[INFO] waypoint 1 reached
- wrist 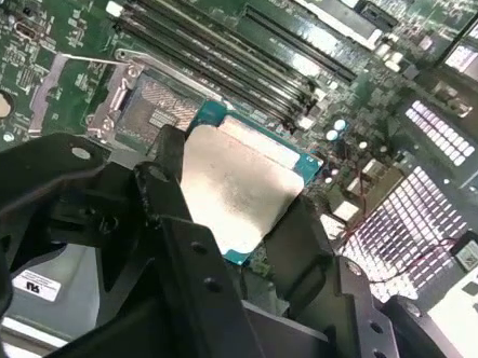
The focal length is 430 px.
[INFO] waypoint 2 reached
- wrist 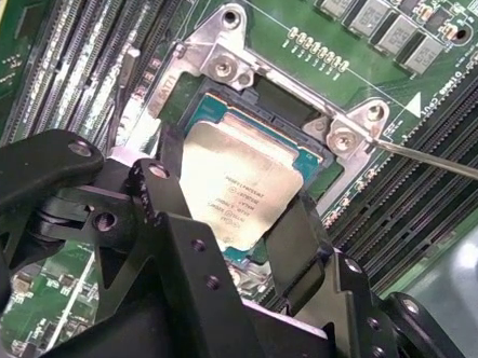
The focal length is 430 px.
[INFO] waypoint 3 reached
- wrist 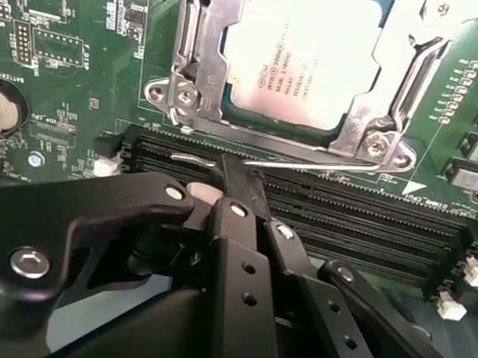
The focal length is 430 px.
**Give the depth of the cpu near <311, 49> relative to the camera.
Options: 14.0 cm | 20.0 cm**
14.0 cm

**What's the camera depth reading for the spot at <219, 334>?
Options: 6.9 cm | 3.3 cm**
6.9 cm

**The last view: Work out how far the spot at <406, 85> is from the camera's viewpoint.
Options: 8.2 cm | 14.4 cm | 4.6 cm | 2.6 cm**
14.4 cm

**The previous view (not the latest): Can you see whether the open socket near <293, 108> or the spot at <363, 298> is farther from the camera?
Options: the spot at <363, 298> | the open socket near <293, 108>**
the open socket near <293, 108>

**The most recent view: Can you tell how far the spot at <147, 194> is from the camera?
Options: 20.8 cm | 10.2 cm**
10.2 cm

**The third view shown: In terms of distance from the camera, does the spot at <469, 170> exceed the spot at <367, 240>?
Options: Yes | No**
No

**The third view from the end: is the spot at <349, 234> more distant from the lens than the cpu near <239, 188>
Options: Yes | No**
Yes

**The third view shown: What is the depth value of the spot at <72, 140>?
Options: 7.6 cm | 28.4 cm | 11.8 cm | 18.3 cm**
18.3 cm

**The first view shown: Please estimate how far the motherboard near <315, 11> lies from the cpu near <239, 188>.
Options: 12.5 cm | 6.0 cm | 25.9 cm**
12.5 cm

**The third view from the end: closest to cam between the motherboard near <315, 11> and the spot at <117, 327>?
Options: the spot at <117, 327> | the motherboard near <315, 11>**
the spot at <117, 327>

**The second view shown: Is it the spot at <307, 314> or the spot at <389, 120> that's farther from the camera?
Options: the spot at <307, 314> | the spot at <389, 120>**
the spot at <389, 120>

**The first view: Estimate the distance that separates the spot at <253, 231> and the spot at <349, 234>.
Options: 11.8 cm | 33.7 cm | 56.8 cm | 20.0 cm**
20.0 cm

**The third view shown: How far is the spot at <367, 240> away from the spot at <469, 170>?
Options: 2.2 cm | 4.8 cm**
4.8 cm

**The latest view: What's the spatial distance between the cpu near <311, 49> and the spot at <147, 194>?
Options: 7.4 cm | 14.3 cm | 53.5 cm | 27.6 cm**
7.4 cm

